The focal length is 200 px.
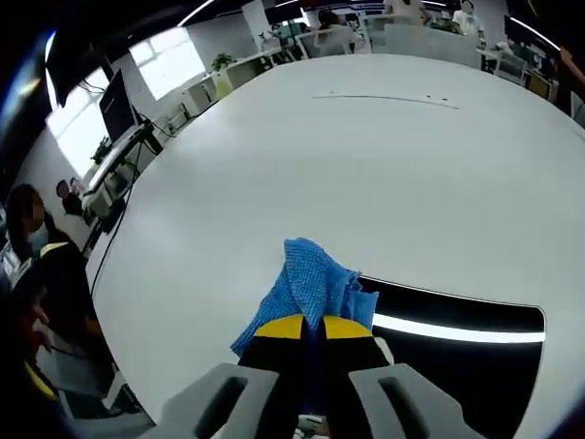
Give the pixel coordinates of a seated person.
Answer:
(39, 280)

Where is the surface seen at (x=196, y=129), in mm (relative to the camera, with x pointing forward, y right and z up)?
(537, -300, 280)

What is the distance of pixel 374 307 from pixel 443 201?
126mm

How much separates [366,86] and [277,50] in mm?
3579

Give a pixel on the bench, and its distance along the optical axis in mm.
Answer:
[368,164], 214 mm

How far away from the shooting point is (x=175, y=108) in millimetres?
3528

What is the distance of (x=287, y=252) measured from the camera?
0.13m

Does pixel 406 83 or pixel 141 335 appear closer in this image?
pixel 141 335

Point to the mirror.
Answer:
(465,343)

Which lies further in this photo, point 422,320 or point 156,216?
point 156,216

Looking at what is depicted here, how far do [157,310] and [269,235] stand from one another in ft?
0.53

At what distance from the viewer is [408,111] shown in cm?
26.7

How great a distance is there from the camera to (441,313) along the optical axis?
0.329 ft

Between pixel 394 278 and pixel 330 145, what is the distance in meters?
0.19

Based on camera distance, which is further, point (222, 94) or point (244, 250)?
point (222, 94)

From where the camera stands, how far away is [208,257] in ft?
0.66

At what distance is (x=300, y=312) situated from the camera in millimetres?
103

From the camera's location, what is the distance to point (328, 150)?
24.9cm

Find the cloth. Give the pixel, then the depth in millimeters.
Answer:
(310, 285), 108 millimeters

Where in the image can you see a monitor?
(116,104)

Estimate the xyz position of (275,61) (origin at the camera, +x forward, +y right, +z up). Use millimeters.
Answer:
(3012, -354, 3006)

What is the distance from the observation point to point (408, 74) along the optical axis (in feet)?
1.33
